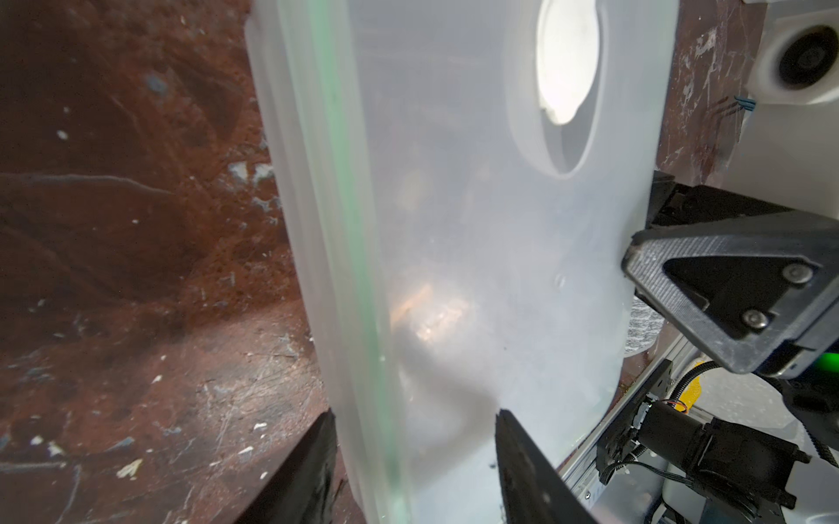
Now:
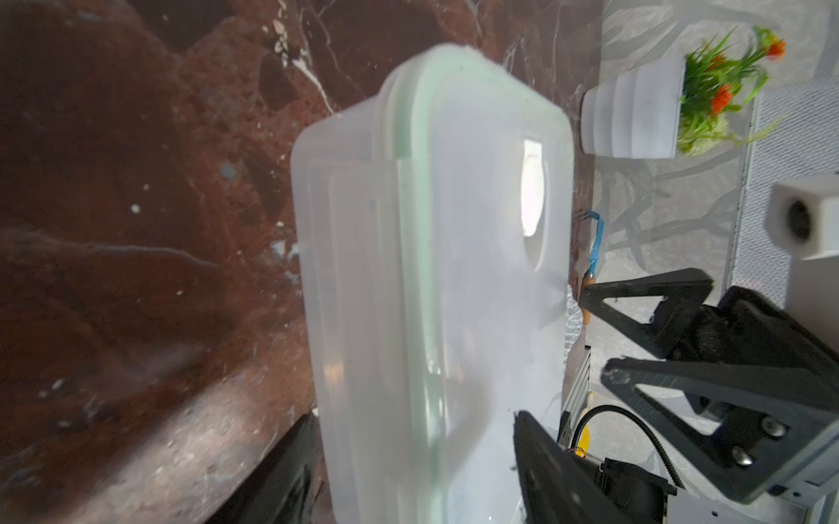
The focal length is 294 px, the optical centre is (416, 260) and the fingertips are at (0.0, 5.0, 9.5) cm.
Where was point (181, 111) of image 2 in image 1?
[79, 12]
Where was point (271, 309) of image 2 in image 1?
[243, 238]
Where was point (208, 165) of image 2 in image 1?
[131, 79]
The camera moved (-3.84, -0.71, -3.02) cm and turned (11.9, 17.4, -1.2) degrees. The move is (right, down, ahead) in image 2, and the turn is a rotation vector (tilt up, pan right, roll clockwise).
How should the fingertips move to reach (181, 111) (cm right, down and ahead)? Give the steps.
In image 1: (79, 12)
Lens distortion: small
With the camera's turn undone = (79, 12) rotated by (-11.9, -17.4, 1.2) degrees = (-120, -2)
Disparity in x = -120 − 181 = -301 px
Pixels from centre = -120 − 416 = -536 px
Depth = (focal length × move right − pixels from centre × move ahead) / disparity = (294 × (-3.84) − (-536) × (-3.02)) / (-301) = (-1128.96 − 1618.72) / (-301) = -2747.68 / (-301) = 9.1 cm
Right of the camera ≈ -7.4 cm
Down from the camera ≈ -4.4 cm
Offset = (right, down, depth) − fingertips = (-7.4, -4.4, 9.1) − (0.0, 5.0, 9.5) = (-7.4, -9.4, -0.4) cm
Between the fingers? no
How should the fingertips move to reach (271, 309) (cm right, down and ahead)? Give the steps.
In image 1: (243, 238)
Lens distortion: small
With the camera's turn undone = (243, 238) rotated by (-11.9, -17.4, 1.2) degrees = (89, 297)
Disparity in x = 89 − 271 = -182 px
Pixels from centre = 89 − 416 = -327 px
Depth = (focal length × move right − pixels from centre × move ahead) / disparity = (294 × (-3.84) − (-327) × (-3.02)) / (-182) = (-1128.96 − 987.54) / (-182) = -2116.5 / (-182) = 11.6 cm
Right of the camera ≈ -5.8 cm
Down from the camera ≈ 1.8 cm
Offset = (right, down, depth) − fingertips = (-5.8, 1.8, 11.6) − (0.0, 5.0, 9.5) = (-5.8, -3.2, 2.1) cm
Between the fingers? no
